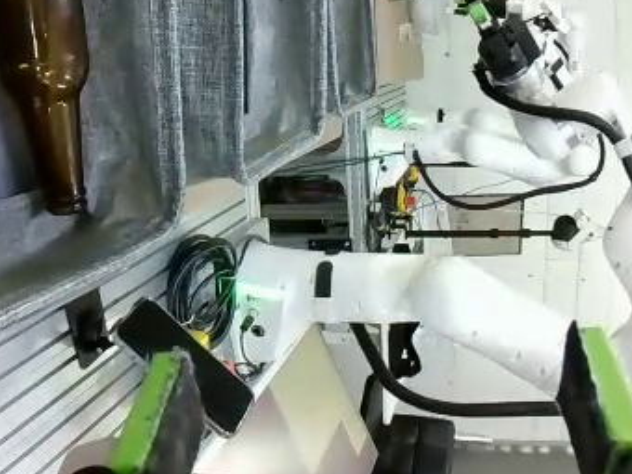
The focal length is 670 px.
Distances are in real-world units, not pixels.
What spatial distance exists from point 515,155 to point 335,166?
1.872ft

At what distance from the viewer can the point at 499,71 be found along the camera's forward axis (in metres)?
1.03

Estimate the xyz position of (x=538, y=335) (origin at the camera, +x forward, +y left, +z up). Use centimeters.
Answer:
(92.2, -31.6, -14.3)

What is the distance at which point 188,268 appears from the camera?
0.89m

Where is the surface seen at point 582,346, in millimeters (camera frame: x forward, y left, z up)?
(127, -53, -23)

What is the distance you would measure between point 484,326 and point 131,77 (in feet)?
2.17

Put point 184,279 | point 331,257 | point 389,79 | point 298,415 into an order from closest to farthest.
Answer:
point 184,279, point 331,257, point 298,415, point 389,79

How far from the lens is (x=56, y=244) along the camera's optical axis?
0.41 metres

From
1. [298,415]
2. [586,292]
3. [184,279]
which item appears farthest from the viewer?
[586,292]

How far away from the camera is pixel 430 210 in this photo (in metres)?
2.80

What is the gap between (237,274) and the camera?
100.9 cm

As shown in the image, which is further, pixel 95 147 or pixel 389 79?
pixel 389 79

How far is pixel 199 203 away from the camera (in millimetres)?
621

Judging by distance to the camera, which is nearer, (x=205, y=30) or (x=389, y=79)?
(x=205, y=30)

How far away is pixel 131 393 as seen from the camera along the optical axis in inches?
31.00

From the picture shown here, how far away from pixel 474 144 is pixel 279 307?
3.966 ft

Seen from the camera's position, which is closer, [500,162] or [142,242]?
[142,242]

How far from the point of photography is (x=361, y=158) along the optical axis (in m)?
2.10

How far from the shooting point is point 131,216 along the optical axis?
0.44m

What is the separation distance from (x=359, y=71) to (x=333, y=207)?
1.38 m

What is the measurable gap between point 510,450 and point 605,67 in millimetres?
2383

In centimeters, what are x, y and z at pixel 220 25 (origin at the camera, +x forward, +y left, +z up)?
(45.9, 6.7, 15.0)

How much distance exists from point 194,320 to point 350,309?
9.84 inches
